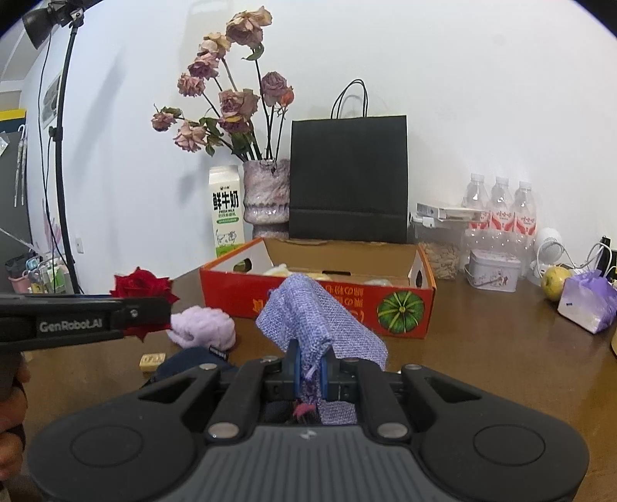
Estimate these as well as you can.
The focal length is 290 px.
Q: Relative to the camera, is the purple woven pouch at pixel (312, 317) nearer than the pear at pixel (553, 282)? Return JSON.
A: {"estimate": true}
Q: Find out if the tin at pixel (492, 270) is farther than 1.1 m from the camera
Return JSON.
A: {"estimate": false}
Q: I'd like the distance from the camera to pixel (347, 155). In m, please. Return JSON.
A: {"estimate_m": 0.536}
